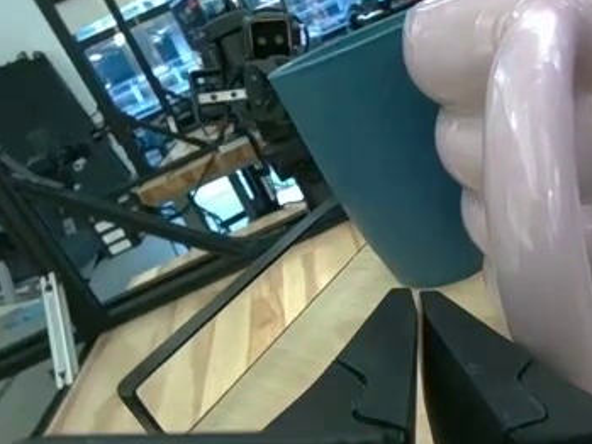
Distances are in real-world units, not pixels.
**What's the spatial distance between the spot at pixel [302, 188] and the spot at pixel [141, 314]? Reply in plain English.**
~28.0 cm

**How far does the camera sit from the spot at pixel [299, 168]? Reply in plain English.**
It's about 74.0 cm away.

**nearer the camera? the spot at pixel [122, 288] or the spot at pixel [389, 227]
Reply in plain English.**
The spot at pixel [389, 227] is closer to the camera.

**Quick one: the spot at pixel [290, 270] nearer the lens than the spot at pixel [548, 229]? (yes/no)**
no

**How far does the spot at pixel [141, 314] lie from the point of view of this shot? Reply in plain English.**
Somewhere near 79.5 cm.

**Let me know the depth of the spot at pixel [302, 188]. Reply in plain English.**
Around 77.0 cm.

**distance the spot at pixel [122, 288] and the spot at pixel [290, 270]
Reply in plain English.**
Estimated: 35.8 cm.

